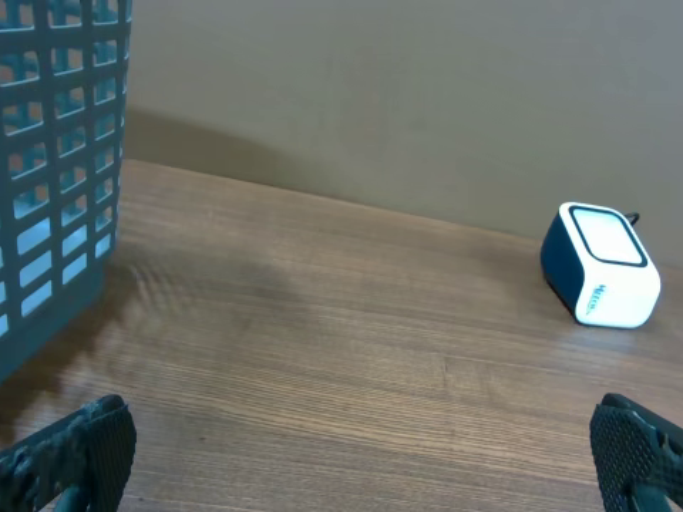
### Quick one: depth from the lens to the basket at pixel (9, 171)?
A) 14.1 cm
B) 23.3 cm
B

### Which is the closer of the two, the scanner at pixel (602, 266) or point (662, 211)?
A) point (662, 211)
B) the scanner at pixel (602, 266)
B

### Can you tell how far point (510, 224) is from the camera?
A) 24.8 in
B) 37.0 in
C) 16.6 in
A

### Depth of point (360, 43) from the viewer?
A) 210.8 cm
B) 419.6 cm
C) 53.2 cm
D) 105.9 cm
C

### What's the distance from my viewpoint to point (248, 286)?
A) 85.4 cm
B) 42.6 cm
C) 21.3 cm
B

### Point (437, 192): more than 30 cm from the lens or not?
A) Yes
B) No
A

